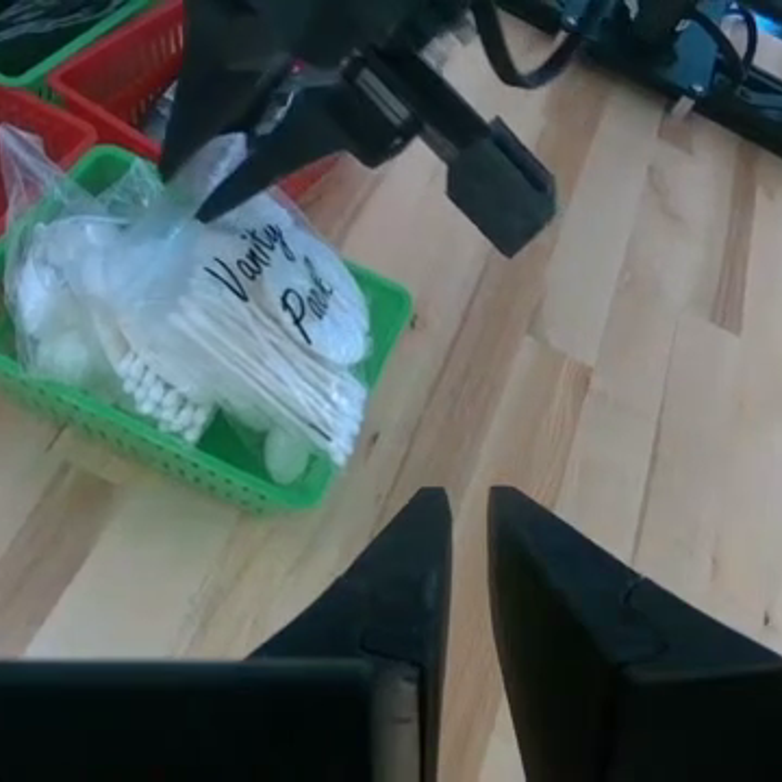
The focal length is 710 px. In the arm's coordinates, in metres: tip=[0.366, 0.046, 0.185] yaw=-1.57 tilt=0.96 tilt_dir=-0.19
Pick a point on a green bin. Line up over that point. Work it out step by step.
Green bin: pixel (40, 372)
Spot straight below the gripper: (306, 723)
Error right in the image ≈ -0.110 m
Error up in the image ≈ 0.096 m
Image right, in the arm's axes = (cos(yaw), sin(yaw)) = (cos(-1.57), sin(-1.57)) = (0.001, -1.000)
Image up, in the arm's axes = (-sin(yaw), cos(yaw)) = (1.000, 0.001)
Move = error right * image right + error up * image up = -0.110 * (0.001, -1.000) + 0.096 * (1.000, 0.001) = (0.096, 0.110) m
New position = tip + move = (0.366, 0.046) + (0.096, 0.110) = (0.462, 0.156) m
Length of the move = sqrt(0.096^2 + 0.110^2) = 0.146 m
Lined up before the move (within 0.02 m)? 0.146 >= 0.02, so no
